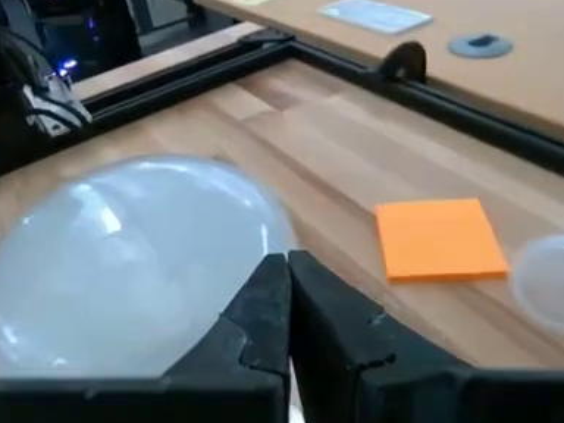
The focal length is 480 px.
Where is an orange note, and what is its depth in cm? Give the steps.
Location: (439, 244)
Edges: (380, 244), (495, 238)
Size in the image = √((495 − 380)² + (244 − 238)²) = 115 px
Real size ≈ 7.7 cm
Distance from the camera = focal length × real size ÷ size in the image = 480 × 7.7 ÷ 115 = 32.1 cm
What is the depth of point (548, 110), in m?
0.460
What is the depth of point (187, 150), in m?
0.504
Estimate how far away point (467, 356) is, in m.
0.271
